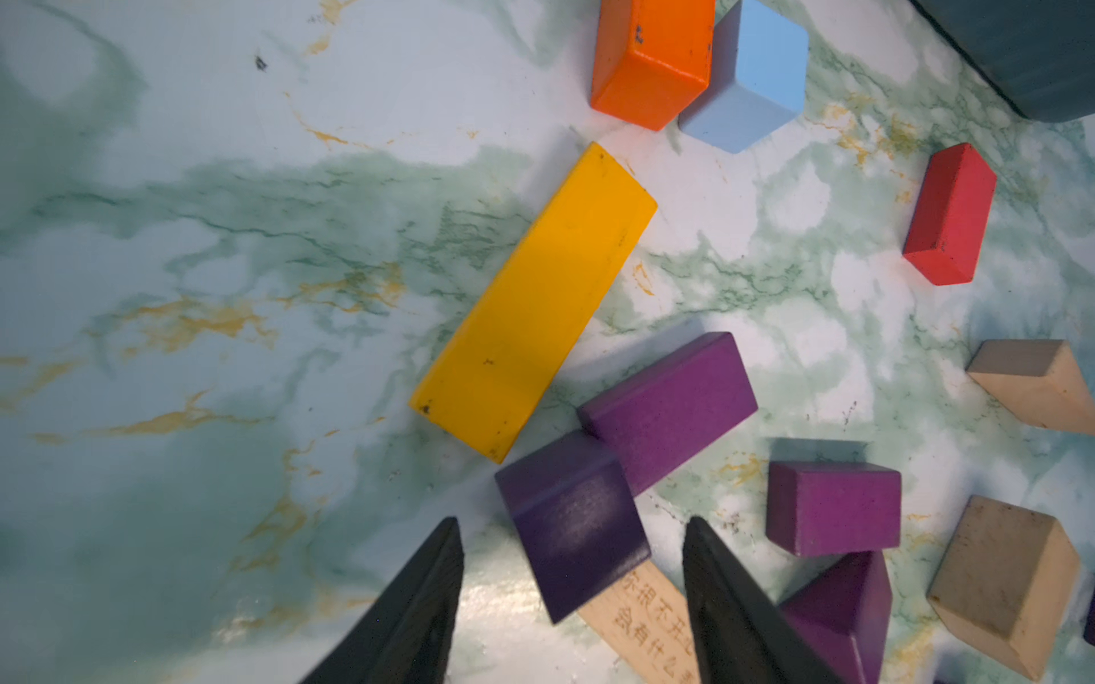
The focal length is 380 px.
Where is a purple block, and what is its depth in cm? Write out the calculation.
Location: (564, 488)
Edge pixels: (522, 544), (633, 500)
Size in pixels = √((633 - 522)² + (544 - 500)²) = 119 px
Physical size ≈ 3.1 cm
Distance from the camera = focal length × physical size / size in pixels = 380 × 3.1 / 119 = 9.9 cm
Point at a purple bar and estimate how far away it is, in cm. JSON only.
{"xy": [834, 504], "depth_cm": 15.1}
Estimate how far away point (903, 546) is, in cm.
18.3
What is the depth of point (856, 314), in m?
0.18
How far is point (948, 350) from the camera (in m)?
0.20
